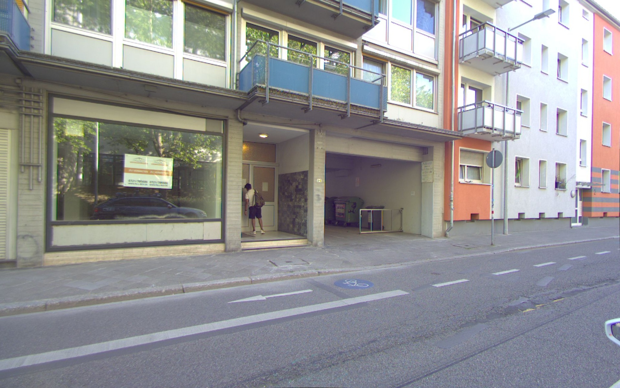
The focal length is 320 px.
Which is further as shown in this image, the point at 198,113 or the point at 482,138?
the point at 482,138

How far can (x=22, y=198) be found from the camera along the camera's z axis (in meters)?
6.14

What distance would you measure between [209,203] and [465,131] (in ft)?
31.6

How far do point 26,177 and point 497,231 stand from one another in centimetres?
1554

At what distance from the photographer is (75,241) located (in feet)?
21.9

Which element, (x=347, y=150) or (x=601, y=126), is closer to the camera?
(x=347, y=150)

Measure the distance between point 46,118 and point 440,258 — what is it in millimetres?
9530

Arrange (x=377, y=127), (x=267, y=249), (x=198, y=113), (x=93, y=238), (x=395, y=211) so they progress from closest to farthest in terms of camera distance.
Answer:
(x=93, y=238) → (x=198, y=113) → (x=267, y=249) → (x=377, y=127) → (x=395, y=211)

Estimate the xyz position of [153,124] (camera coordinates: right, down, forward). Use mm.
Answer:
(-3669, -1591, 7331)

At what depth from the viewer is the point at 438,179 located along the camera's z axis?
1228cm

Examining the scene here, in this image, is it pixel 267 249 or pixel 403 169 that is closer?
pixel 267 249

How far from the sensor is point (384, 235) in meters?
11.6

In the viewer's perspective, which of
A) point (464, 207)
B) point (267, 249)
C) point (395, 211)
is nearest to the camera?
point (267, 249)

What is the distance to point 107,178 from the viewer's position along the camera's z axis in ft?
61.1

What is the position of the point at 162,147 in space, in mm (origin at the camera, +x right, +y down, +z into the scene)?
(-5070, -1584, 10738)

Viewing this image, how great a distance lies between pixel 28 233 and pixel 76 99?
2733 mm

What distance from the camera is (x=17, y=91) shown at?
6.11 m

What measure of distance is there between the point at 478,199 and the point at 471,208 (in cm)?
63

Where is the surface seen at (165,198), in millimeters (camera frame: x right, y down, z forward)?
(-9342, 137, 20209)

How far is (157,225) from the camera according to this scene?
7459 mm

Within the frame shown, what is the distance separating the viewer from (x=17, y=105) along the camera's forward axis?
609cm

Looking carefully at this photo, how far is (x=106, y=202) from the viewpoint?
1864 cm

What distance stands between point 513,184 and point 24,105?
56.2ft
